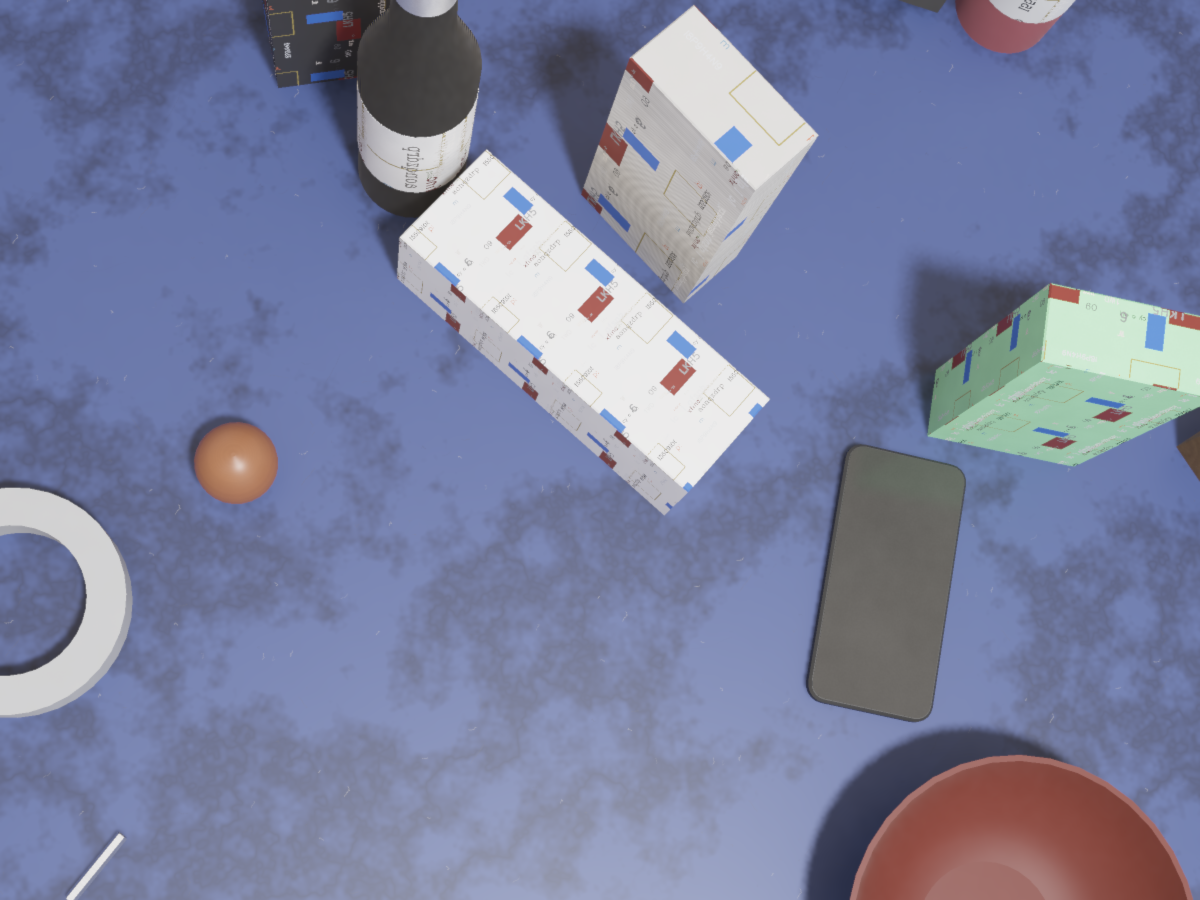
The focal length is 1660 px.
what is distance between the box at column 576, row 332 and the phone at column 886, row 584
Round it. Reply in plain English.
I get 22cm.

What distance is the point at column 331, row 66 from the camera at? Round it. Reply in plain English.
It's about 92cm away.

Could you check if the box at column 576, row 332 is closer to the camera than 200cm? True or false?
true

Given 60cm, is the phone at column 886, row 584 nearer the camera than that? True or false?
false

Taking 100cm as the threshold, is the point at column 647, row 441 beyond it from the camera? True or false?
false

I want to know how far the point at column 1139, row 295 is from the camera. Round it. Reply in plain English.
It's about 98cm away.

